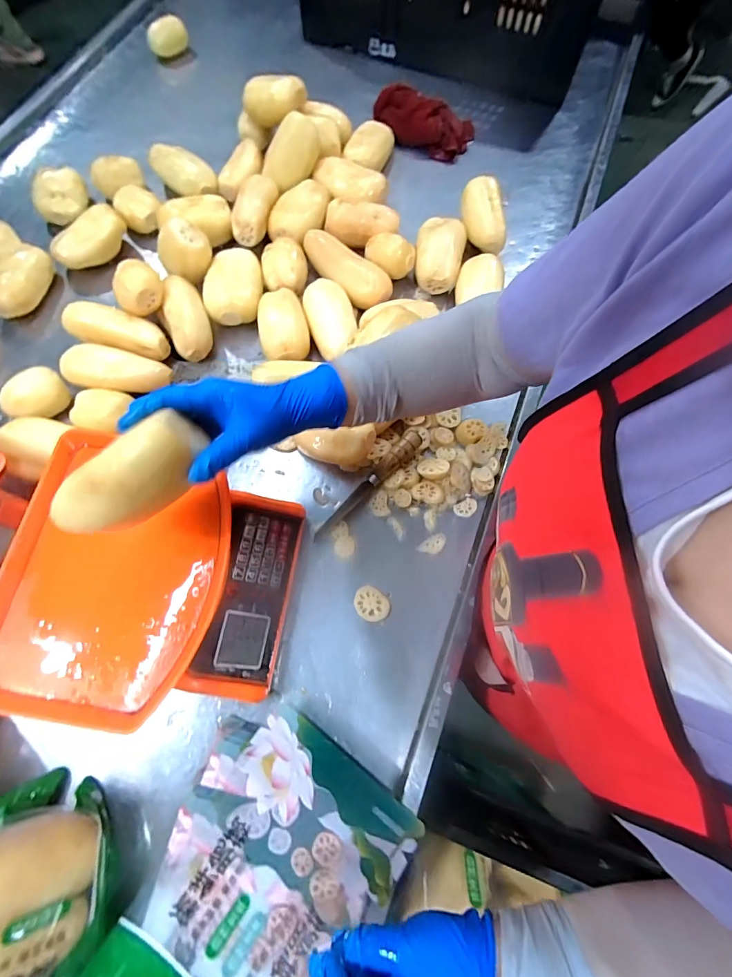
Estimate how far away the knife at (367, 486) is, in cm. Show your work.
Edges: (420, 431), (315, 539)
Actual size across the view ≈ 20.6 cm
Apparent size = √((420 − 315)² + (539 − 431)²) = 151 px
Focal length ≈ 400 px
Depth = focal length × actual size ÷ apparent size = 400 × 20.6 ÷ 151 = 54.6 cm
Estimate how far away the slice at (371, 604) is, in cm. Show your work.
Edges: (371, 585), (371, 623)
Actual size across the view ≈ 4.9 cm
Apparent size = 623 − 585 = 38 px
Depth = focal length × actual size ÷ apparent size = 400 × 4.9 ÷ 38 = 51.6 cm
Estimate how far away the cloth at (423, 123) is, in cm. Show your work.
Edges: (375, 101), (471, 142)
Actual size across the view ≈ 20.3 cm
Apparent size = √((471 − 375)² + (142 − 101)²) = 104 px
Depth = focal length × actual size ÷ apparent size = 400 × 20.3 ÷ 104 = 78.1 cm
